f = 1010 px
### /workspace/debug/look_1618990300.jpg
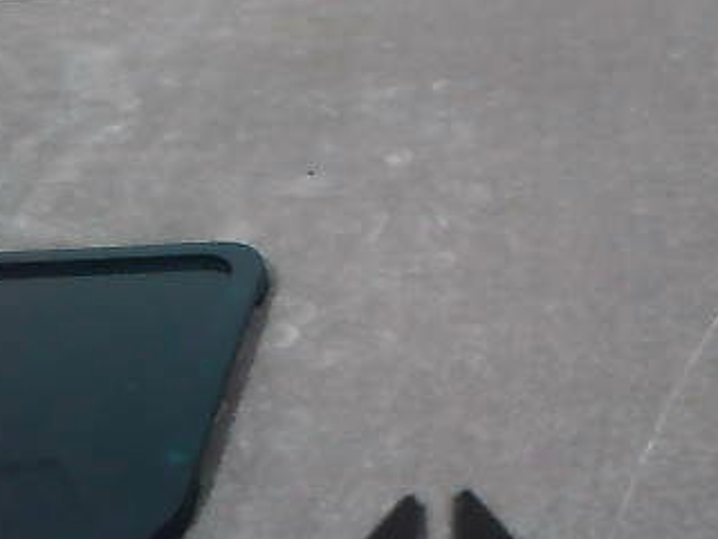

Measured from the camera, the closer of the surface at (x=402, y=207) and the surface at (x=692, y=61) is the surface at (x=402, y=207).
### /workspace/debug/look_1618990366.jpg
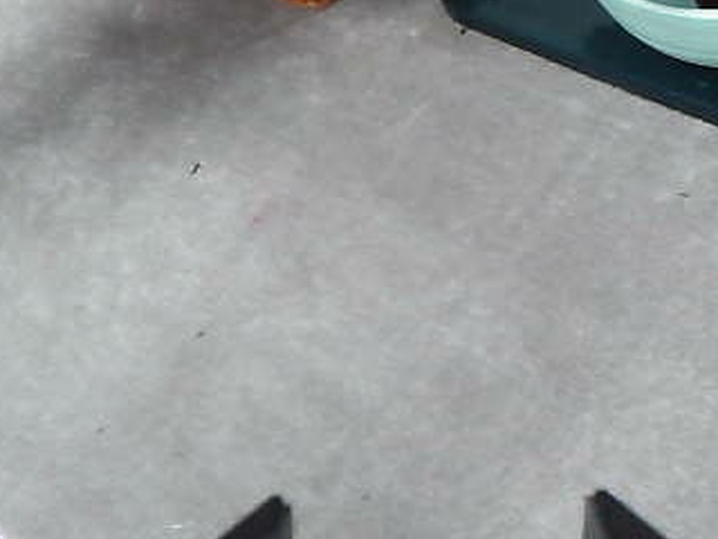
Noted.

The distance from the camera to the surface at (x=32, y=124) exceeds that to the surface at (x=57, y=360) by 0.071 metres.
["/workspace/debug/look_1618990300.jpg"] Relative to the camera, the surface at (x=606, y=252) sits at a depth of 0.379 metres.
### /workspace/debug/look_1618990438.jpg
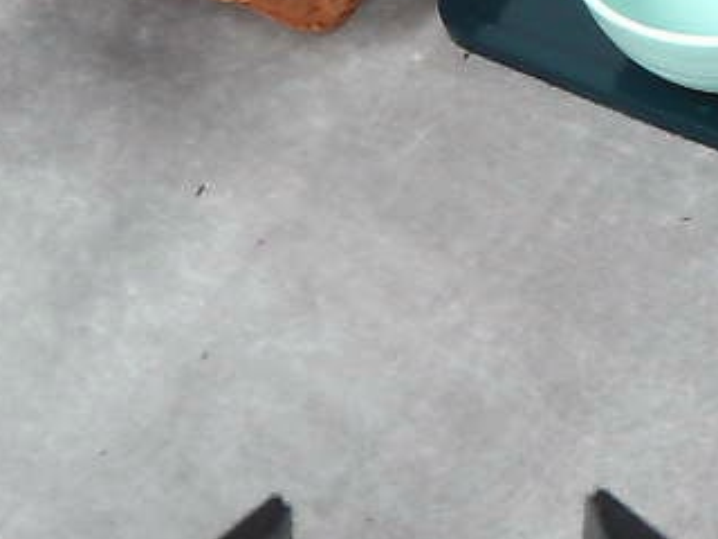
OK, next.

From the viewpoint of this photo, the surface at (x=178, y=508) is 0.355 metres away.
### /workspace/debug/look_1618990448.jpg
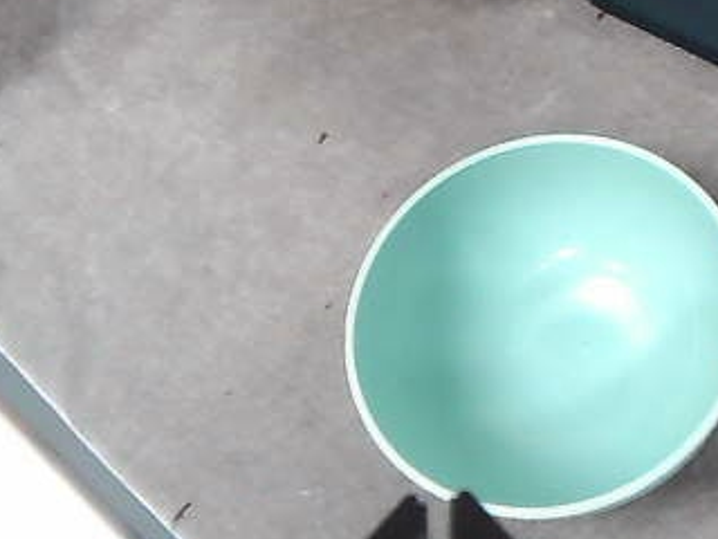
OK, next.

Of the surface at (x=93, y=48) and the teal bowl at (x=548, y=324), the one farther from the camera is the surface at (x=93, y=48).
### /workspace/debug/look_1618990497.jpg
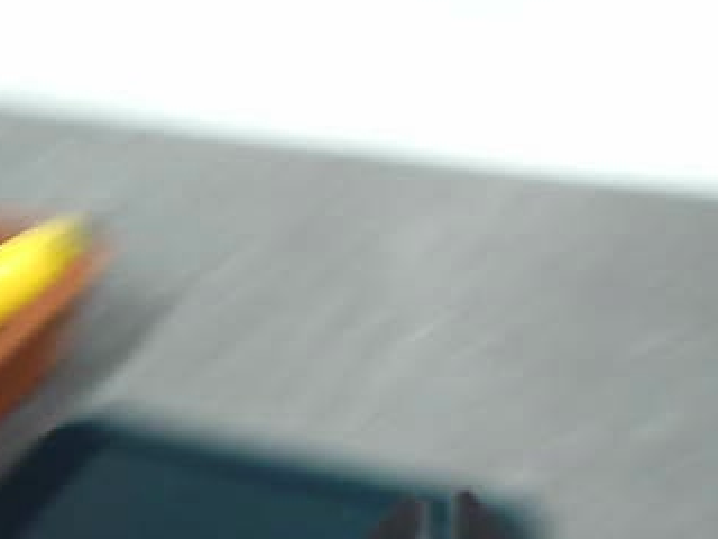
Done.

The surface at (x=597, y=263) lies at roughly 0.662 metres from the camera.
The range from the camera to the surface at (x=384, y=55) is 0.770 metres.
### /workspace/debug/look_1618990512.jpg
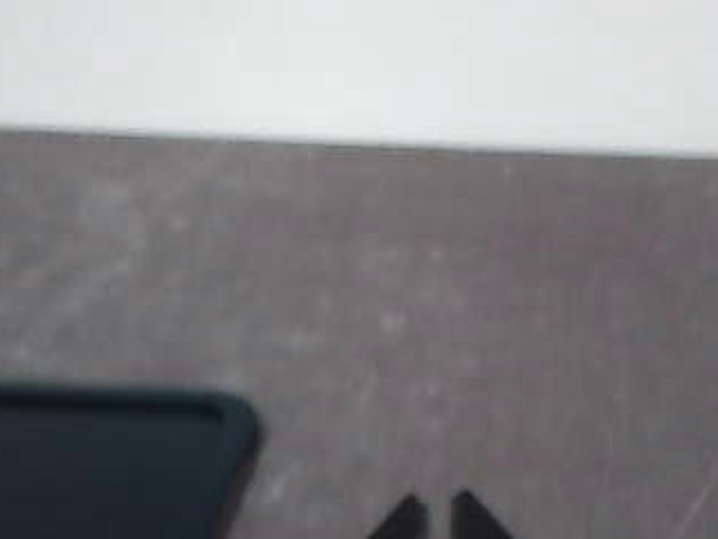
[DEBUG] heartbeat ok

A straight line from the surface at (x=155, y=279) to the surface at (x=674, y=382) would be 0.262 metres long.
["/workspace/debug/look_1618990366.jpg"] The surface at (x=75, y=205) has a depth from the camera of 0.439 metres.
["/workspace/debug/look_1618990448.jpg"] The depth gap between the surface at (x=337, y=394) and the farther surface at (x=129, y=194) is 0.080 metres.
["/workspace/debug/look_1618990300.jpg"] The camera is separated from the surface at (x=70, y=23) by 0.672 metres.
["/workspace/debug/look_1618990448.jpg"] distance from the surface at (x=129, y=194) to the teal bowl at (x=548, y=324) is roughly 0.203 metres
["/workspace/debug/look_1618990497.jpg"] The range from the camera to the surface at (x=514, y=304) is 0.632 metres.
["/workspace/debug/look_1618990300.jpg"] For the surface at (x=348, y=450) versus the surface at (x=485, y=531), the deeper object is the surface at (x=348, y=450).
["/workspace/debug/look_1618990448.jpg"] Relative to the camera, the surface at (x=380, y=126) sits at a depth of 0.413 metres.
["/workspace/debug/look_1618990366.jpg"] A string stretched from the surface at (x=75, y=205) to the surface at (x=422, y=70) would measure 0.159 metres.
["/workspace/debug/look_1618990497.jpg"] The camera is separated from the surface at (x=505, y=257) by 0.678 metres.
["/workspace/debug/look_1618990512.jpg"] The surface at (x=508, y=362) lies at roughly 0.446 metres from the camera.
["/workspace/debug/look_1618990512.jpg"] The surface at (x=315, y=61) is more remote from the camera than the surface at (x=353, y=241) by 0.131 metres.
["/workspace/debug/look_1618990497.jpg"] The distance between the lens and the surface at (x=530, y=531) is 0.472 metres.
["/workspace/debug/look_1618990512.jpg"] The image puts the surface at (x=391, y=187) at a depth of 0.646 metres.
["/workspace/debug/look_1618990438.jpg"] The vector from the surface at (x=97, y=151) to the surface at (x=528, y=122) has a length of 0.197 metres.
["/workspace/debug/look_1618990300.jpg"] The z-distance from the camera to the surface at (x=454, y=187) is 0.436 metres.
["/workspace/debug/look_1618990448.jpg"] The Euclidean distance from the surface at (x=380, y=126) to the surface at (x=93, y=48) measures 0.169 metres.
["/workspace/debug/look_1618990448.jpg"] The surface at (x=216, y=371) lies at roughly 0.393 metres from the camera.
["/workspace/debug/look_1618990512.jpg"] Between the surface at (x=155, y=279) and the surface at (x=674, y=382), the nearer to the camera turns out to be the surface at (x=674, y=382).
